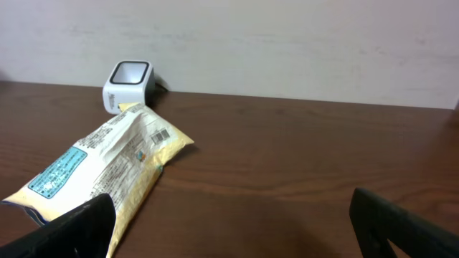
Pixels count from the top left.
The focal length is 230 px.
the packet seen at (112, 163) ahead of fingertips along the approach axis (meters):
0.16
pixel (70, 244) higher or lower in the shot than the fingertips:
lower
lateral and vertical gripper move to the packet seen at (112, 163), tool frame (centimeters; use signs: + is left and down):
[+14, +8]
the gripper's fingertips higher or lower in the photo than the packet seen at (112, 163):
lower
